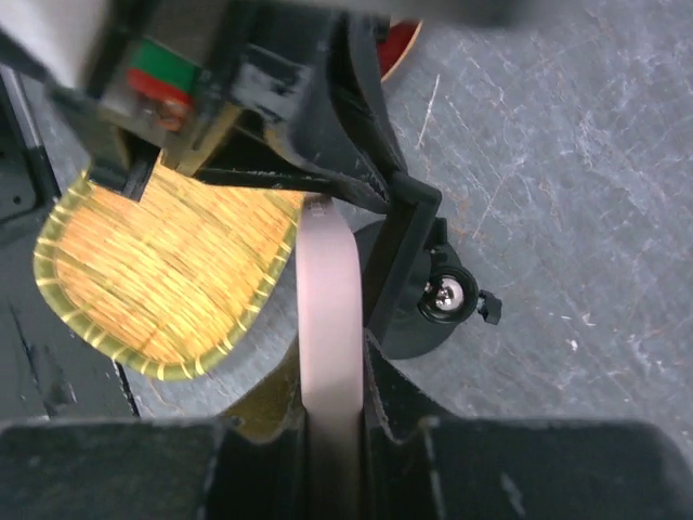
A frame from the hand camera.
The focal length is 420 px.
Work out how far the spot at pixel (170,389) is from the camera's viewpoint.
Around 33.9 centimetres.
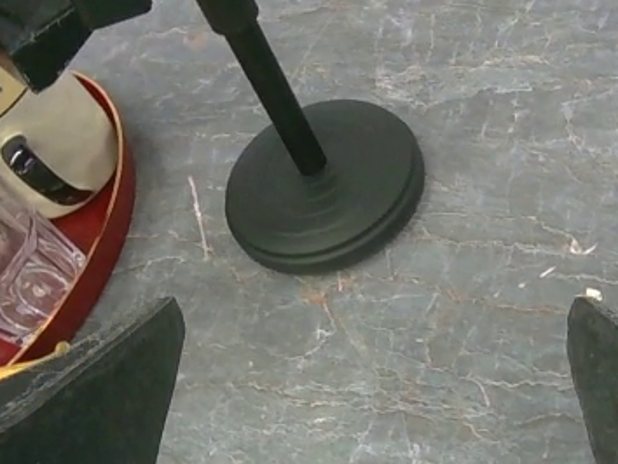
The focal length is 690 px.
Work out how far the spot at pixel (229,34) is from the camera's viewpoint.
Around 28.7 centimetres.
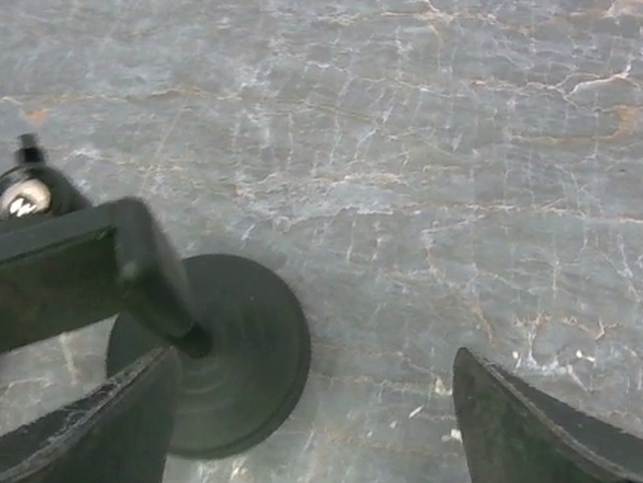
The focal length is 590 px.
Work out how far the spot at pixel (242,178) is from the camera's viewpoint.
Around 36.9 centimetres.
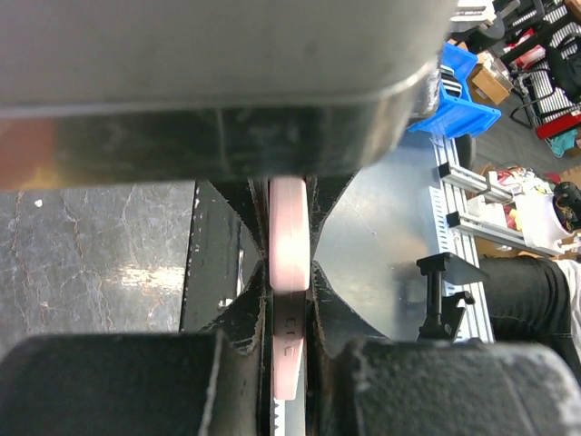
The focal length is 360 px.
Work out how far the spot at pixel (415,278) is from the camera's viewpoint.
Around 61.0 centimetres.
